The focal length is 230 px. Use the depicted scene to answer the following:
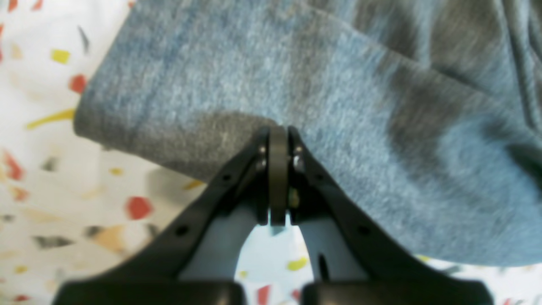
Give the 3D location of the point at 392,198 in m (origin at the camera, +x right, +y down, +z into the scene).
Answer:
(0.065, 0.024, 0.127)

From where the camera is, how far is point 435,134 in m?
0.125

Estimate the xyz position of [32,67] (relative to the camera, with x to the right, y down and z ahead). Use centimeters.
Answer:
(-11.2, -4.0, 10.3)

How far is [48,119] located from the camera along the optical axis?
107 millimetres

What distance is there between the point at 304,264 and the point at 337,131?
0.239 feet

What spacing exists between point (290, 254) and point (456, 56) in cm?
14.0

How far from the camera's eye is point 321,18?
0.366 ft

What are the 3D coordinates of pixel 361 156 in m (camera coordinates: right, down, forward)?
(0.046, 0.001, 0.122)

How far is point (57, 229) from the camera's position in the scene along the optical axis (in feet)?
0.367

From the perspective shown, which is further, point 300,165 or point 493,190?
point 493,190

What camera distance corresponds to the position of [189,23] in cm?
10.5

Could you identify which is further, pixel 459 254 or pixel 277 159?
pixel 459 254

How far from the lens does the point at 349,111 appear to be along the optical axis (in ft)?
0.393

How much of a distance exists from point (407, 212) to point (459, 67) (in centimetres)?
8.5

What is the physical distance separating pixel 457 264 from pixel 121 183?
19.3cm

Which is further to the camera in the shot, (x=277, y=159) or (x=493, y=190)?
(x=493, y=190)

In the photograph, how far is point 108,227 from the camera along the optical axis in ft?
0.370

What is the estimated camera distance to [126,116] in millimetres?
106

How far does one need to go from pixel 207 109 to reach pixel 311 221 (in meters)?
0.070

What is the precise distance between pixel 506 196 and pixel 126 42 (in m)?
0.219

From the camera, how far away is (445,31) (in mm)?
123
